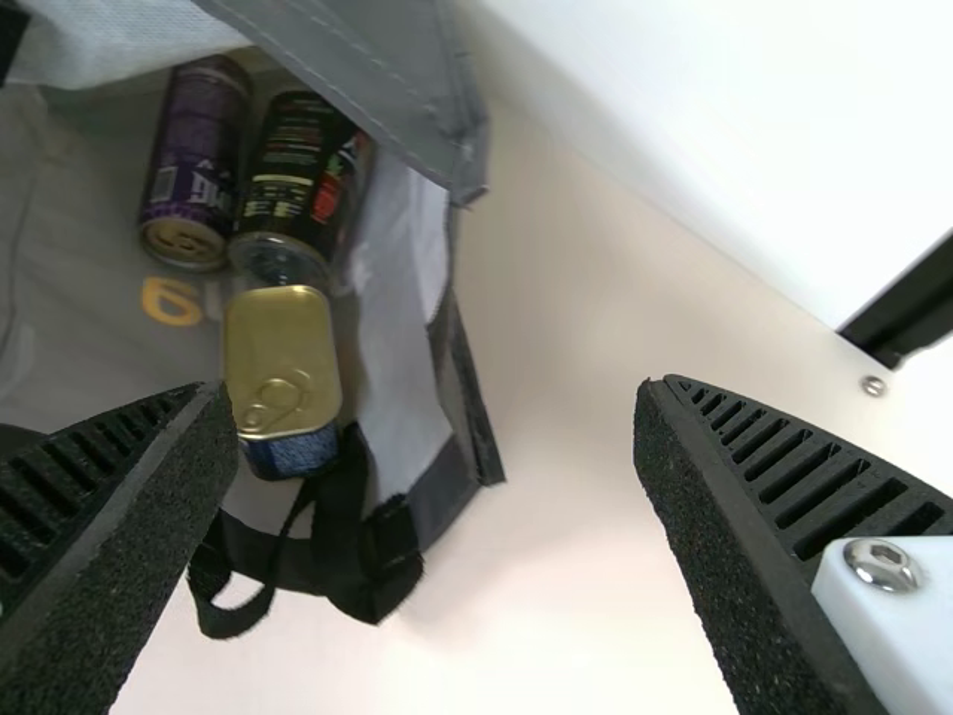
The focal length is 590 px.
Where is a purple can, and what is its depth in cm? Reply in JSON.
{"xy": [195, 166], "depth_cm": 34.0}
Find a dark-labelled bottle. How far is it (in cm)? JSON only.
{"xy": [306, 170], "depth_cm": 34.0}
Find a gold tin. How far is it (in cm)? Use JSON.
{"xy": [279, 350], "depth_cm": 29.1}
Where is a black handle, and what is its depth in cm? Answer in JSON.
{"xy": [344, 553], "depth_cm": 27.0}
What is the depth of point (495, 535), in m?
0.316
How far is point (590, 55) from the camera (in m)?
0.376
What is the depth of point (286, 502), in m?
0.300
